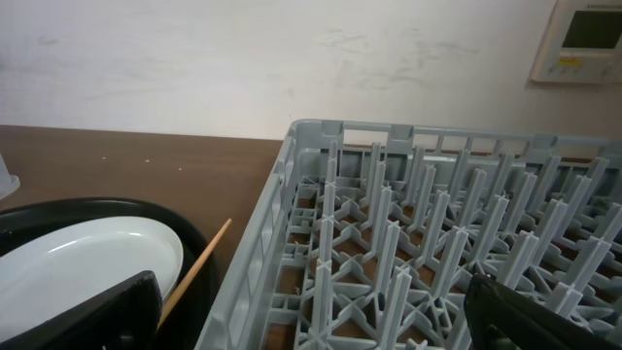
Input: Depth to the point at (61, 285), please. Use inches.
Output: 11.7
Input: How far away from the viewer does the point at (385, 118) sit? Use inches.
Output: 23.3
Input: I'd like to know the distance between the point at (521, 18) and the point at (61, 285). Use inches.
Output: 27.7
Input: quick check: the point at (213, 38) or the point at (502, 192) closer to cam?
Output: point at (502, 192)
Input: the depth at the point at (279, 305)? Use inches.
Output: 10.8
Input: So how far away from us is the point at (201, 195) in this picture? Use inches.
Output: 17.8
